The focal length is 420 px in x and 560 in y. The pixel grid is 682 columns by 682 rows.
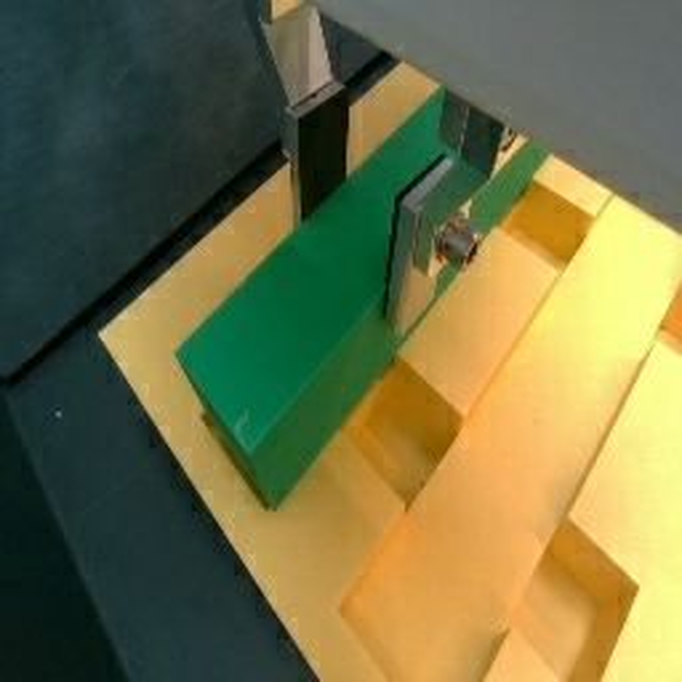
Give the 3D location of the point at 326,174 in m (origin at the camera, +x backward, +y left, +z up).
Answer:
(-0.144, 0.002, 0.044)

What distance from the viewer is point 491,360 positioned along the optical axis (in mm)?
160

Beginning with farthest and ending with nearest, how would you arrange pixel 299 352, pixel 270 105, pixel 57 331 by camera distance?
pixel 270 105 > pixel 57 331 > pixel 299 352

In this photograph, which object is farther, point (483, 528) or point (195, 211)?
point (195, 211)

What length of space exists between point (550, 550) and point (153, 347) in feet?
0.543

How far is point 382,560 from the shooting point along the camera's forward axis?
0.140m

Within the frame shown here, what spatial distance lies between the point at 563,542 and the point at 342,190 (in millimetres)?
120

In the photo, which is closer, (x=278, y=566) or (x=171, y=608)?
(x=278, y=566)

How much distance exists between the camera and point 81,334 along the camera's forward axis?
0.819 feet

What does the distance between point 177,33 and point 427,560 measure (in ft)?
0.901

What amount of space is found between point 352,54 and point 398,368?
246mm

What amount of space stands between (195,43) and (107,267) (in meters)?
0.124

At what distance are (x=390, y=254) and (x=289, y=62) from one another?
0.170 feet

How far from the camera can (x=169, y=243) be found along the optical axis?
0.273m

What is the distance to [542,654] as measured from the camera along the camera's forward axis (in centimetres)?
13.8

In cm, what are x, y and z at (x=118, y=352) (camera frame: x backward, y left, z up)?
(-17.4, 9.0, -0.3)

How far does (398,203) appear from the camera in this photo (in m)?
0.109

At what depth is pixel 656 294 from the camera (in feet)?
0.586

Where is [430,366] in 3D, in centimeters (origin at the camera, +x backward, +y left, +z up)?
(-16.1, -3.8, -0.6)

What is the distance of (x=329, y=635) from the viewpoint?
0.124 m

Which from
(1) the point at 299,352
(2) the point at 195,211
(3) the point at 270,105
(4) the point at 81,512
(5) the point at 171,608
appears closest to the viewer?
(1) the point at 299,352

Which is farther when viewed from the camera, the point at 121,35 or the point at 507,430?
the point at 121,35

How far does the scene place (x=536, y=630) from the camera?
14.1 cm
